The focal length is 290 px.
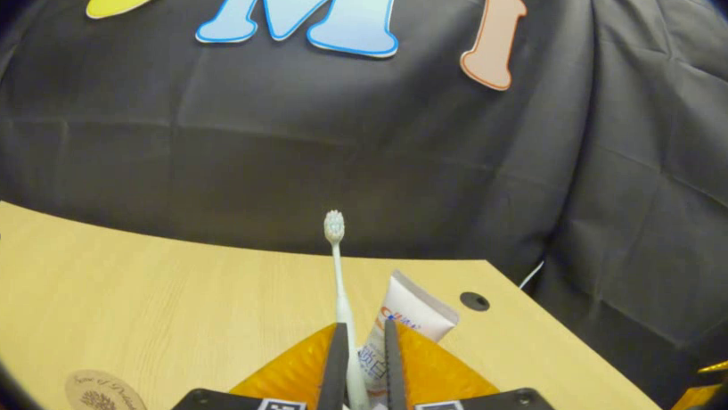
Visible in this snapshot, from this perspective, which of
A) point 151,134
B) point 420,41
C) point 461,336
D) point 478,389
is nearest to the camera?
point 478,389

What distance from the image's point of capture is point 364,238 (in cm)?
59.4

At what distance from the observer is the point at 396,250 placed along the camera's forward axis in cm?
62.5

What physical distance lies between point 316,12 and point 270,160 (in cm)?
34.2

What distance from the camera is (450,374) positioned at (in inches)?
3.25

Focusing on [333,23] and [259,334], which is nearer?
[259,334]

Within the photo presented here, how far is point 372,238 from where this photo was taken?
599 mm

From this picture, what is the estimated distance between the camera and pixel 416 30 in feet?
1.532

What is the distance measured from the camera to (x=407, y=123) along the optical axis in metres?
0.532

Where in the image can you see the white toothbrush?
[339, 281]

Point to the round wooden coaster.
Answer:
(107, 405)

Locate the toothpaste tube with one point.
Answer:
(401, 318)

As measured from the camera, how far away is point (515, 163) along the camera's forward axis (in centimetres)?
62.4

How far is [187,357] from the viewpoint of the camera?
22.9 centimetres

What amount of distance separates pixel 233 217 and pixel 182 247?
0.122 metres

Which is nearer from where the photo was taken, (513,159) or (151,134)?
(151,134)

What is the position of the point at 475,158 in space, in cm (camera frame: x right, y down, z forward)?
(24.7, -11.9, 59.3)

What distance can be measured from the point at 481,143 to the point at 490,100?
115 mm

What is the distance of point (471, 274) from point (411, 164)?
0.295 metres

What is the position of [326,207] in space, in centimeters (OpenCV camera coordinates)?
(-7.3, 0.5, 55.1)
